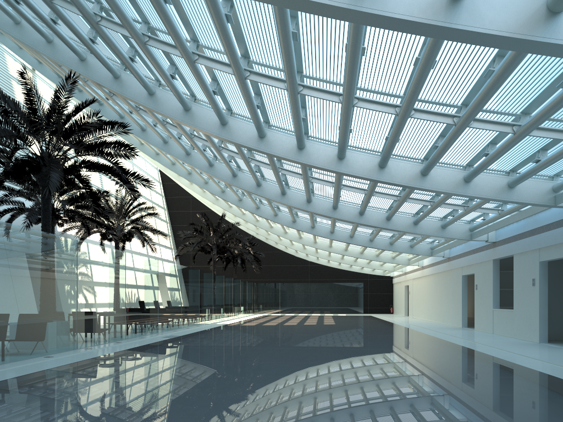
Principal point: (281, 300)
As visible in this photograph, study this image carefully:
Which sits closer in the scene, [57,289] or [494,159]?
[494,159]

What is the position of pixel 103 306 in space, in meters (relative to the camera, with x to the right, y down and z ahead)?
(-4.81, 0.17, 12.92)

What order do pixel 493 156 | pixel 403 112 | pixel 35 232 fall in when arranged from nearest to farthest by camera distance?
1. pixel 403 112
2. pixel 493 156
3. pixel 35 232

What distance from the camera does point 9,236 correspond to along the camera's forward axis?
9061mm

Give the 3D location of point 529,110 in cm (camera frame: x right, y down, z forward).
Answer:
(396, -304, 766)

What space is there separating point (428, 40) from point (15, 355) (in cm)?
879

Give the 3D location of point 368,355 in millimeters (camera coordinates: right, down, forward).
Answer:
(1937, 1237, 10653)

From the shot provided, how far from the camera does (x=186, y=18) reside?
761cm

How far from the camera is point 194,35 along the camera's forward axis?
8108 mm

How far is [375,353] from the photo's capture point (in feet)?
36.8

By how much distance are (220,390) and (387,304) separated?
36.2 metres

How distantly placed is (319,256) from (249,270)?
911 cm

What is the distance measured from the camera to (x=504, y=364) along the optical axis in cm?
920

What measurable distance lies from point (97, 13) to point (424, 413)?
850 centimetres

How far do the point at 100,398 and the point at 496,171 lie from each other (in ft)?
31.3

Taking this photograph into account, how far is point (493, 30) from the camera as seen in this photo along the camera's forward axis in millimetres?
4750

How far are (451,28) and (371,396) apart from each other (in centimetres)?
421

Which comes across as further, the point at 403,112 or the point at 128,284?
the point at 128,284

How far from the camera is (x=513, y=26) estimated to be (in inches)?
186

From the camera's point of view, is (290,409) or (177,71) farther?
(177,71)

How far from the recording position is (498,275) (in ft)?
55.4

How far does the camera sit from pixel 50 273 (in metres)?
10.4

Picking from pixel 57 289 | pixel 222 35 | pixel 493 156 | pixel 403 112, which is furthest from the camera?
pixel 57 289
